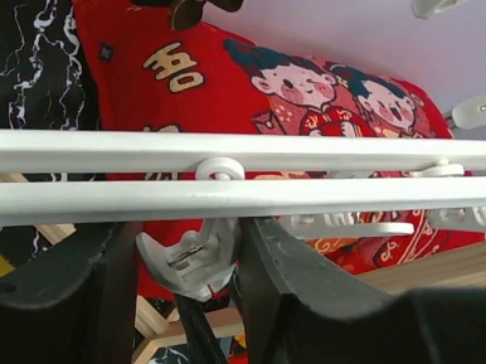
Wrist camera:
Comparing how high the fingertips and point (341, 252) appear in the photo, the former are higher.
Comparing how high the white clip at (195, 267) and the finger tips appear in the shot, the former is lower.
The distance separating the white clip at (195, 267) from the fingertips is 2.5 centimeters.
